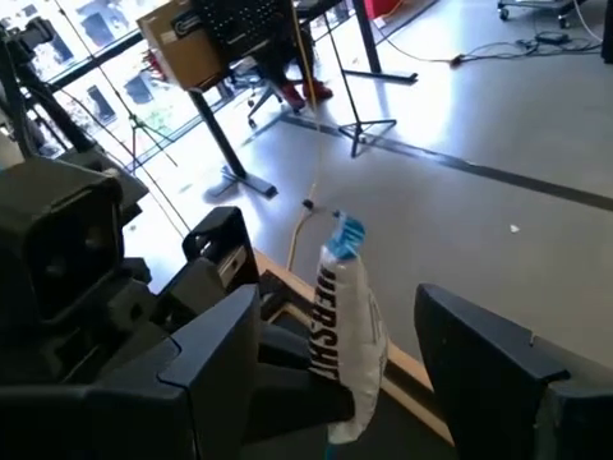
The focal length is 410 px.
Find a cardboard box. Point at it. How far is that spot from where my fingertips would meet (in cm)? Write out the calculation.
Where the fingertips would meet: at (344, 300), depth ≈ 10.9 cm
Cardboard box: at (173, 31), depth ≈ 196.8 cm
Ahead = object depth − fingertip depth = 196.8 − 10.9 = 185.9 cm
Right of the fingertips ≈ -64.3 cm
Down from the fingertips ≈ -97.3 cm
Total distance = √(ahead² + right² + down²) = √(185.9² + (-64.3)² + (-97.3)²) = 219.5 cm
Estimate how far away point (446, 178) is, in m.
2.152
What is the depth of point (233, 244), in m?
0.230
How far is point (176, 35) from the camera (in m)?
1.981
